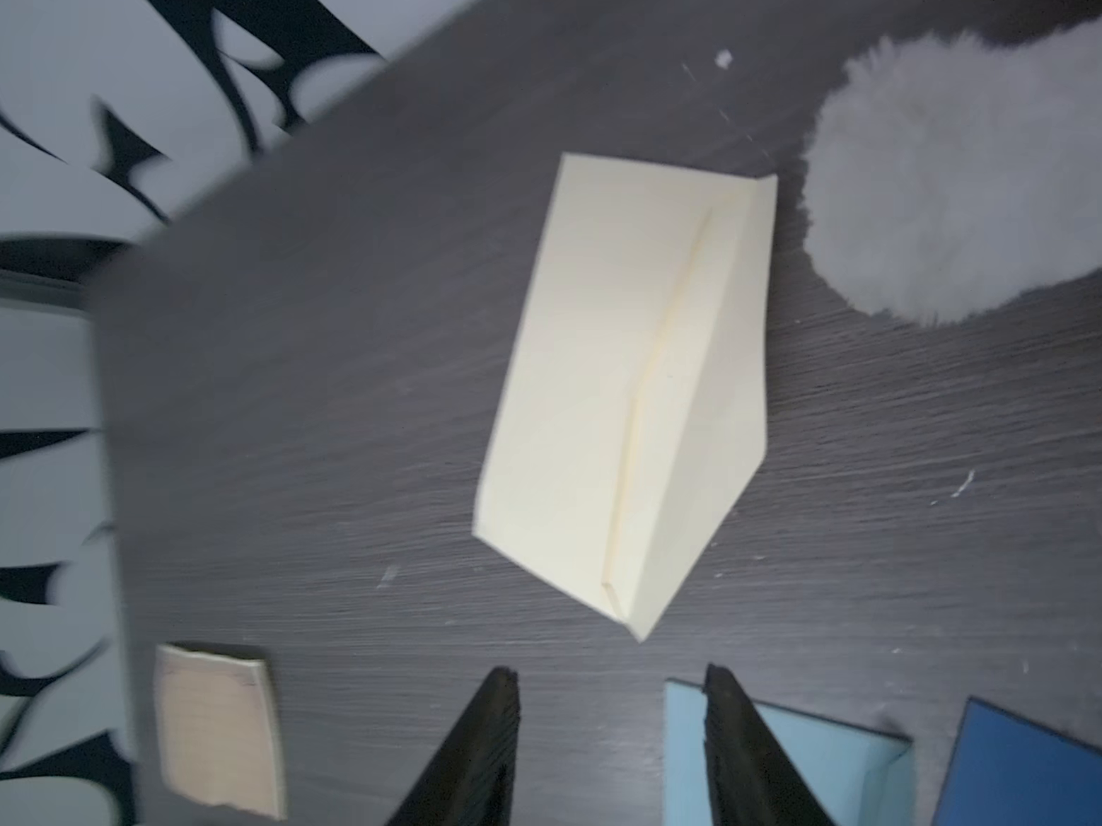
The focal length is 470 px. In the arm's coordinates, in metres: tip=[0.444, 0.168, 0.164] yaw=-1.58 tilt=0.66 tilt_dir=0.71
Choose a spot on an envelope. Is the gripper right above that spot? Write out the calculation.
Envelope: at (611, 402)
Going straight down, the gripper lands at: (765, 538)
Gap right in the picture ≈ -0.082 m
Gap up in the picture ≈ 0.062 m
Picture right, in the arm's axes = (cos(yaw), sin(yaw)) = (cos(-1.58), sin(-1.58)) = (-0.009, -1.000)
Picture up, in the arm's axes = (-sin(yaw), cos(yaw)) = (1.000, -0.009)
Move = gap right · picture right + gap up · picture up = -0.082 · (-0.009, -1.000) + 0.062 · (1.000, -0.009) = (0.063, 0.081) m
Goal = tip + move = (0.444, 0.168) + (0.063, 0.081) = (0.507, 0.249) m
Distance to move = √(0.063² + 0.081²) = 0.103 m
Lined up (within 0.02 m)? 0.103 ≥ 0.02, so no
